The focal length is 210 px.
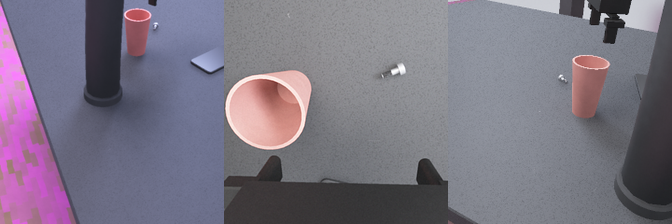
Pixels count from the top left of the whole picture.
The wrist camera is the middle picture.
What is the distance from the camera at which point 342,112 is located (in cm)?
29.0

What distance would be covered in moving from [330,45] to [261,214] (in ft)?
0.719

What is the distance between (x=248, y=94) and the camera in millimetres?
204

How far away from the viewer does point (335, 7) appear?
24.8cm

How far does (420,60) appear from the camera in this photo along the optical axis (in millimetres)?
264

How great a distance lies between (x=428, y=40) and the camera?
10.09 inches

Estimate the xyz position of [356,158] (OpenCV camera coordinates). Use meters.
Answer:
(0.032, 0.071, 0.313)

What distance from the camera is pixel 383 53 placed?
0.263 meters

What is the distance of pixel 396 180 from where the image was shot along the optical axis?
1.064 ft

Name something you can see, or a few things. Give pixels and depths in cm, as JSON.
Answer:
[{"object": "cup", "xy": [269, 108], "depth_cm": 24.5}, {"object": "bolt", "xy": [394, 71], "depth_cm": 25.9}]

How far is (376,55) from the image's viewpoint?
0.867 feet

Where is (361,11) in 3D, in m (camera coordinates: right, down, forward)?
(0.031, -0.122, 0.248)
